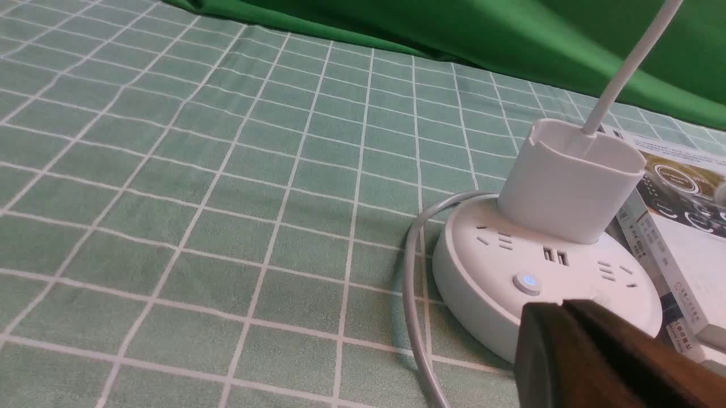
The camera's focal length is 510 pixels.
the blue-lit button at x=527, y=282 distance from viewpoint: 11.3 in
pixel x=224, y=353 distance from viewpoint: 9.9 in
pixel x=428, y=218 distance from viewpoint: 14.4 in
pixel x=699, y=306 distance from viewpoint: 11.6 in
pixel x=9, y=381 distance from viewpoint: 8.7 in
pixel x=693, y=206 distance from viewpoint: 15.2 in
